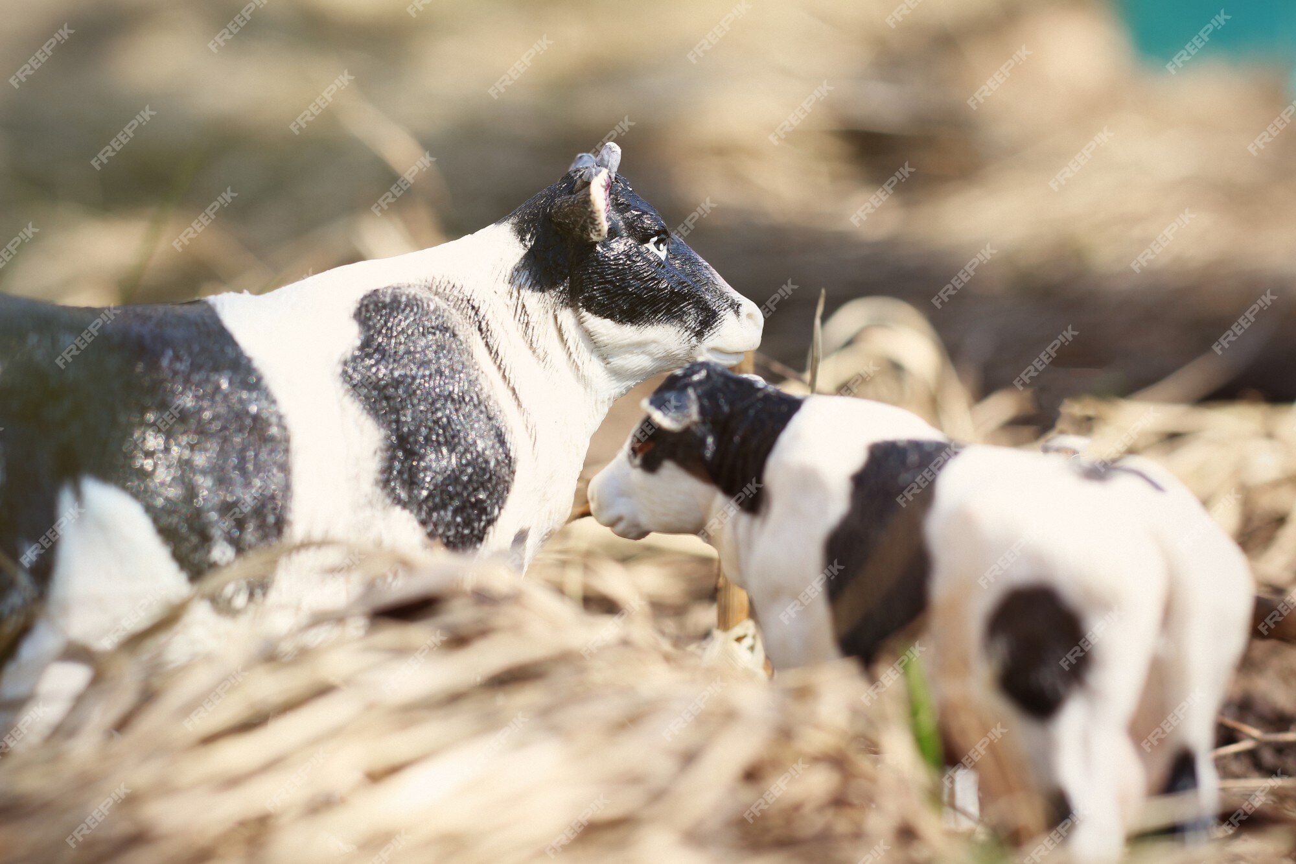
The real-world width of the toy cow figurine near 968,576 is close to 3.1 centimeters.
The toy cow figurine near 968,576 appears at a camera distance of 14.9 centimeters.
